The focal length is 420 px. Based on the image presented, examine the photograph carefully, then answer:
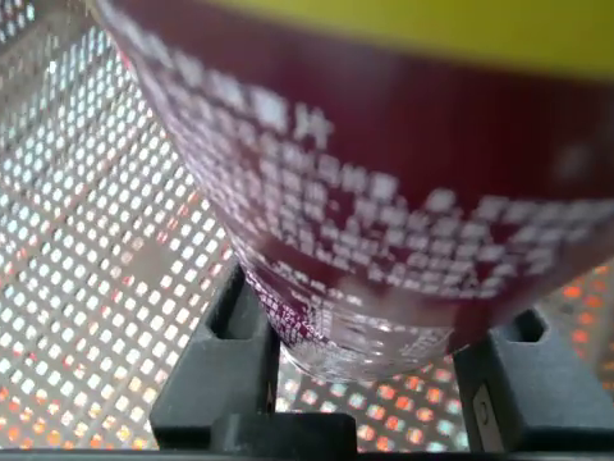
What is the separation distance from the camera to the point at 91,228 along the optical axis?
26.6cm

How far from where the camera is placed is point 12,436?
0.221 m

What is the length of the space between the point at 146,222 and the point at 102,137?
0.077 metres

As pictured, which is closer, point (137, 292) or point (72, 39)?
point (137, 292)

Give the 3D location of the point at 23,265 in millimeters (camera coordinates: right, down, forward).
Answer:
(-173, 22, 262)

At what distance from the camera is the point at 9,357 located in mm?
239

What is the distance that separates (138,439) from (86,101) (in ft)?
0.753

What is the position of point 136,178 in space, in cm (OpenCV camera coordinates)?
(-11.0, -3.4, 27.6)

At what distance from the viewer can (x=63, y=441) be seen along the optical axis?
21.6 centimetres

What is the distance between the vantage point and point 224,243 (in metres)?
0.251

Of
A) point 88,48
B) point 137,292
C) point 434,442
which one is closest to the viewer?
point 434,442

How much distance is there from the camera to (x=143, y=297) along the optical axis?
0.243 m

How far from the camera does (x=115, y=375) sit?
22.7 cm

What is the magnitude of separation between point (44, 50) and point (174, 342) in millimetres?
254

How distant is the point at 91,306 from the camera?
0.807ft

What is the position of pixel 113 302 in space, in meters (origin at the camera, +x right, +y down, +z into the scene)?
(-0.112, 0.042, 0.245)

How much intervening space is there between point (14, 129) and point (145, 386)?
8.29 inches

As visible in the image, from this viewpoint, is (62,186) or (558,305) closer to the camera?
(558,305)

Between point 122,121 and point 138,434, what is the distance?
201mm

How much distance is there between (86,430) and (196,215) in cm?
12.9

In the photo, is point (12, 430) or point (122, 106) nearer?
point (12, 430)

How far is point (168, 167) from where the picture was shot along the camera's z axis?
0.276 metres

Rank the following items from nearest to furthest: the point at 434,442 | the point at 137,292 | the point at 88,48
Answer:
the point at 434,442 → the point at 137,292 → the point at 88,48
